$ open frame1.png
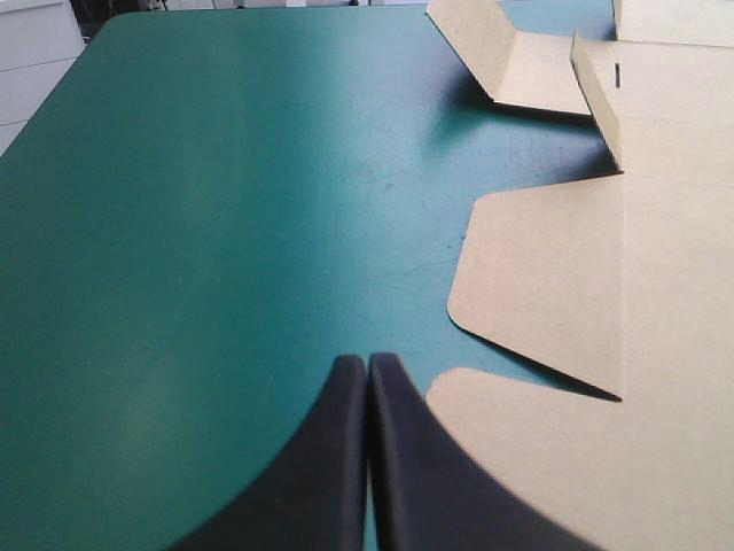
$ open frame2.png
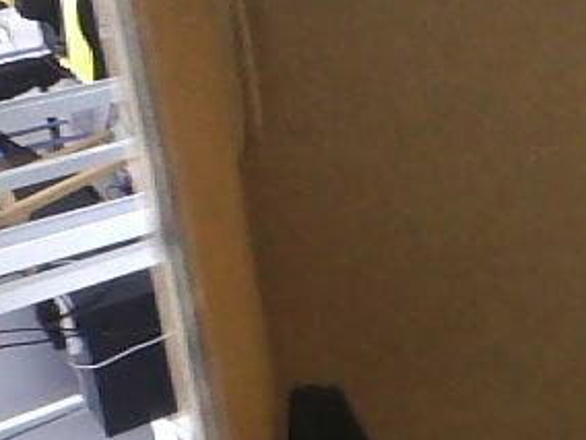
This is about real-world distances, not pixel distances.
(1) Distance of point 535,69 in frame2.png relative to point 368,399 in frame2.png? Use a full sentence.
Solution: A straight line from point 368,399 in frame2.png to point 535,69 in frame2.png would be 5.4 cm long.
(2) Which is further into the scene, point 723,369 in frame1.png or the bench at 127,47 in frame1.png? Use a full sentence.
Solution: Checking point 723,369 in frame1.png against the bench at 127,47 in frame1.png, the farther from the camera turns out to be the bench at 127,47 in frame1.png.
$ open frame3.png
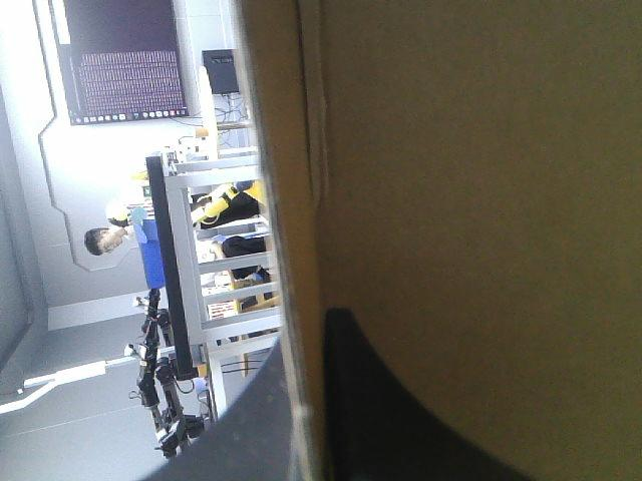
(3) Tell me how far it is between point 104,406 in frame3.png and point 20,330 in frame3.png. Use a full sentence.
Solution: The segment joining point 104,406 in frame3.png and point 20,330 in frame3.png has a length of 112.0 cm.
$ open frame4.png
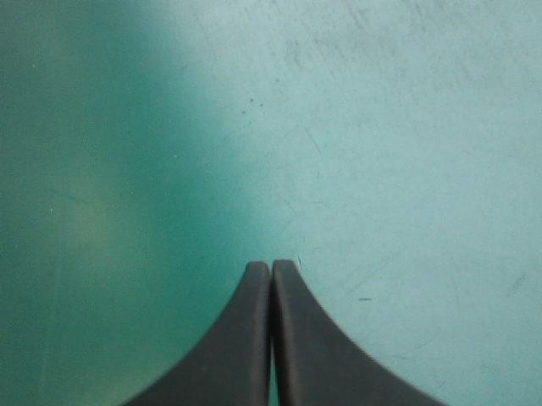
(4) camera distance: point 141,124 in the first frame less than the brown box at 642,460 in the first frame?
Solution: no
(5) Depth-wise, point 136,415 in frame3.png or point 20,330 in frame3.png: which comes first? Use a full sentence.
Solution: Of point 136,415 in frame3.png and point 20,330 in frame3.png, the one in front from the camera's view is point 136,415 in frame3.png.
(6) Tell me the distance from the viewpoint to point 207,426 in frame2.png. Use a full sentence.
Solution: Point 207,426 in frame2.png appears at a camera distance of 9.4 cm.
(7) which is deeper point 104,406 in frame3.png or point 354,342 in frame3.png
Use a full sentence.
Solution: Comparing point 104,406 in frame3.png with point 354,342 in frame3.png, the object at greater depth is point 104,406 in frame3.png.
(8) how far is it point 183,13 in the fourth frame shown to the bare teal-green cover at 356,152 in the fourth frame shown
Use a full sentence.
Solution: The real-world distance between point 183,13 in the fourth frame shown and the bare teal-green cover at 356,152 in the fourth frame shown is approximately 23.0 cm.
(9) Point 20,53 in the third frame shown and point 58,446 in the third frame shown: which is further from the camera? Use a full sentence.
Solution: For point 20,53 in the third frame shown versus point 58,446 in the third frame shown, the deeper object is point 20,53 in the third frame shown.
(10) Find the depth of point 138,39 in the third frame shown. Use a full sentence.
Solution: From where the picture was taken, point 138,39 in the third frame shown is about 396.0 cm away.
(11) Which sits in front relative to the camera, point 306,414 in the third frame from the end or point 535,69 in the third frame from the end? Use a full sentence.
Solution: Between point 306,414 in the third frame from the end and point 535,69 in the third frame from the end, the one that comes first in depth is point 306,414 in the third frame from the end.
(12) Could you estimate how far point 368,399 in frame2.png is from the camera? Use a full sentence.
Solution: The camera is separated from point 368,399 in frame2.png by 15.3 cm.
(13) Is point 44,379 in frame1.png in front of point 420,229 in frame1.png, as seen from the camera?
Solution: yes
